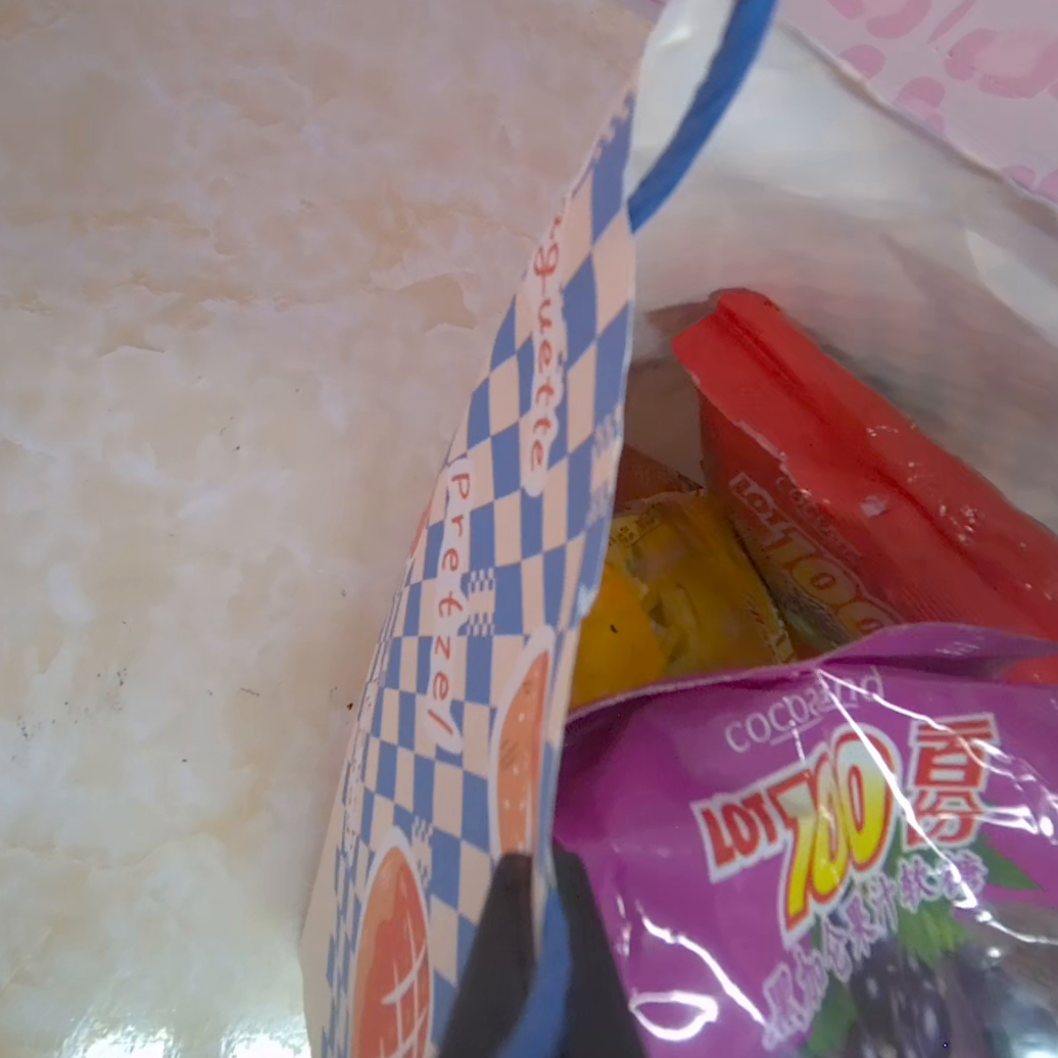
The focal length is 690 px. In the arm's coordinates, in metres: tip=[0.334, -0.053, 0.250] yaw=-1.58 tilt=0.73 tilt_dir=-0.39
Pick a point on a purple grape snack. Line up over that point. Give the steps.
Purple grape snack: pixel (852, 845)
Where the gripper would land: (363, 726)
Offset right in the image ~ 0.076 m
Offset up in the image ~ -0.005 m
Image right, in the arm's axes = (cos(yaw), sin(yaw)) = (cos(-1.58), sin(-1.58)) = (-0.009, -1.000)
Image up, in the arm's axes = (-sin(yaw), cos(yaw)) = (1.000, -0.009)
Move = offset right * image right + offset up * image up = 0.076 * (-0.009, -1.000) + (-0.005) * (1.000, -0.009) = (-0.006, -0.076) m
Target = tip + move = (0.334, -0.053) + (-0.006, -0.076) = (0.328, -0.129) m
Distance to move = sqrt((-0.006)**2 + (-0.076)**2) = 0.076 m
Lined up before moving (within 0.02 m)? 0.076 >= 0.02, so no
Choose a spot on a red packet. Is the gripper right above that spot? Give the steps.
Red packet: pixel (883, 493)
Where the gripper would land: (363, 726)
Offset right in the image ~ 0.117 m
Offset up in the image ~ 0.070 m
Image right, in the arm's axes = (cos(yaw), sin(yaw)) = (cos(-1.58), sin(-1.58)) = (-0.009, -1.000)
Image up, in the arm's axes = (-sin(yaw), cos(yaw)) = (1.000, -0.009)
Move = offset right * image right + offset up * image up = 0.117 * (-0.009, -1.000) + 0.070 * (1.000, -0.009) = (0.069, -0.118) m
Target = tip + move = (0.334, -0.053) + (0.069, -0.118) = (0.403, -0.171) m
Distance to move = sqrt(0.069**2 + (-0.118)**2) = 0.137 m
Lined up (within 0.02 m)? 0.137 >= 0.02, so no
